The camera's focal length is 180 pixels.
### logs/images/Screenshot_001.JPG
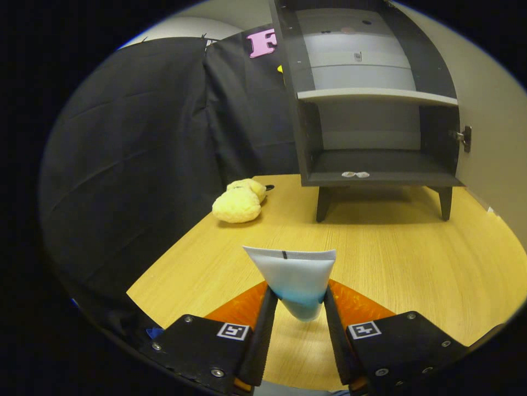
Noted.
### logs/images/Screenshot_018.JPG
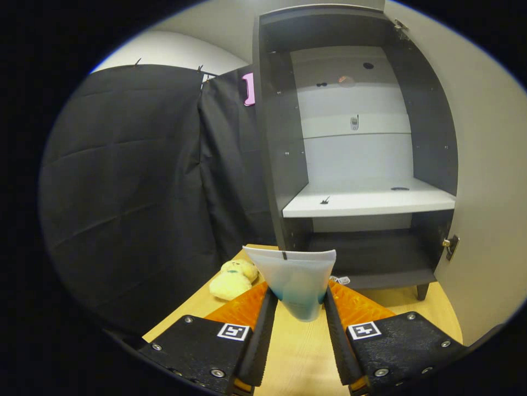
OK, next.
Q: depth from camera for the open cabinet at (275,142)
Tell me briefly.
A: Approximately 315 millimetres.
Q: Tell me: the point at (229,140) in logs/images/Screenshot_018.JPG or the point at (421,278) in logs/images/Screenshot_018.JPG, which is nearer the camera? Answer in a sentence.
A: The nearer one is the point at (421,278) in logs/images/Screenshot_018.JPG.
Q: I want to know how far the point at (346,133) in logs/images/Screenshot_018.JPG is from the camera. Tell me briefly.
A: Looks like 482 millimetres.
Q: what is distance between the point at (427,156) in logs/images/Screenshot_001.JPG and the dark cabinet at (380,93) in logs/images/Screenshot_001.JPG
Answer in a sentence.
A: My estimate is 299 millimetres.
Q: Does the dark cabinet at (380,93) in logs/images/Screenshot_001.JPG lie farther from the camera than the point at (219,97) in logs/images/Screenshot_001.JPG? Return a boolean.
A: false
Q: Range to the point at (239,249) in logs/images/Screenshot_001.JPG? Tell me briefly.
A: Roughly 396 millimetres from the viewpoint.
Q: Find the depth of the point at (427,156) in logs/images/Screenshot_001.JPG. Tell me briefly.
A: Maybe 354 millimetres.
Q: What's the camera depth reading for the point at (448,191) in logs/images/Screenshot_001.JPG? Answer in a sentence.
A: I'd say 243 millimetres.
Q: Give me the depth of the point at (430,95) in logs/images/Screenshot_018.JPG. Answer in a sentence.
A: It's about 200 millimetres away.
